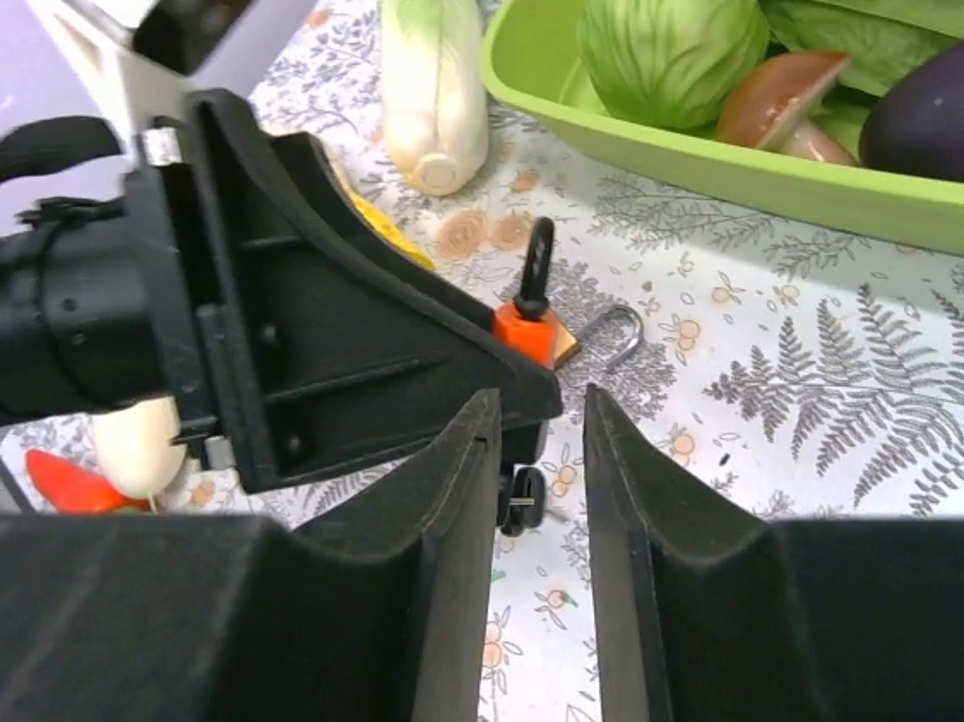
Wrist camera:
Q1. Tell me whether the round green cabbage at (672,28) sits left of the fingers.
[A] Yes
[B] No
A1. B

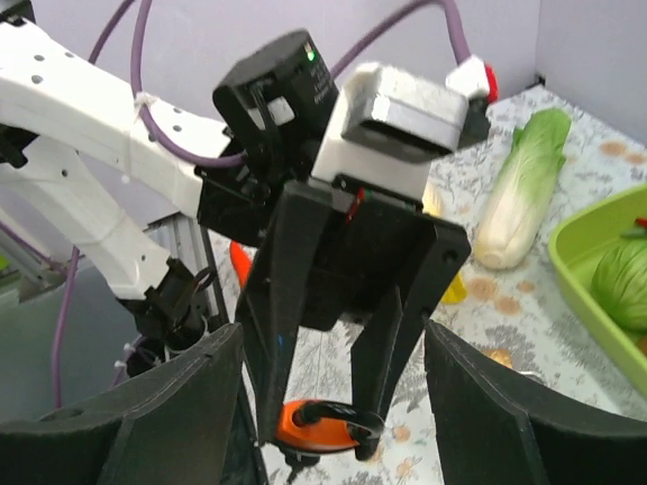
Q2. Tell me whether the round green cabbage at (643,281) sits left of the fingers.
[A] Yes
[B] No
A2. B

